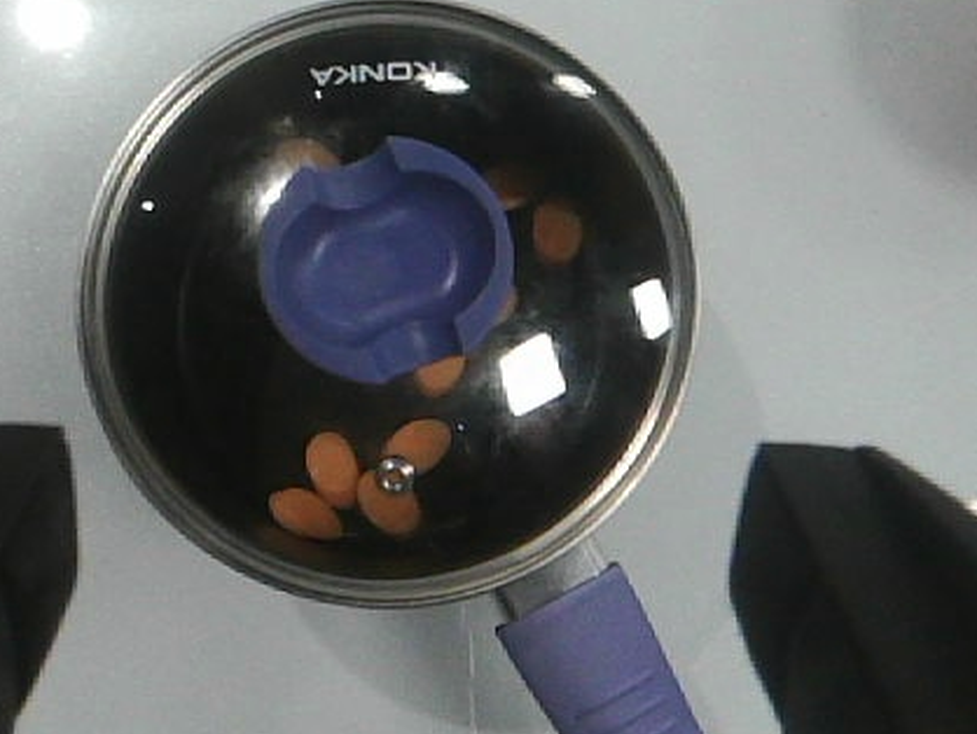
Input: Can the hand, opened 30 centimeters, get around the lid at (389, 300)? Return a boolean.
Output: True
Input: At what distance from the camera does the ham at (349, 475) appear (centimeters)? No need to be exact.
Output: Roughly 31 centimeters
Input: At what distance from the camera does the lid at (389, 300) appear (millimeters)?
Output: Roughly 274 millimeters
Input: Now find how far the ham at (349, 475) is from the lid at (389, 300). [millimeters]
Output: Roughly 59 millimeters
